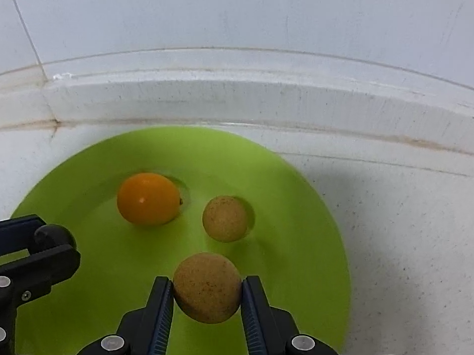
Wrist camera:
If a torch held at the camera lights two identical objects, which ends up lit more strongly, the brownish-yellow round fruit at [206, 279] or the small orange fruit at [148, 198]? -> the brownish-yellow round fruit
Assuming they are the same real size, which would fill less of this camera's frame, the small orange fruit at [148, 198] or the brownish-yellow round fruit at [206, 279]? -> the small orange fruit
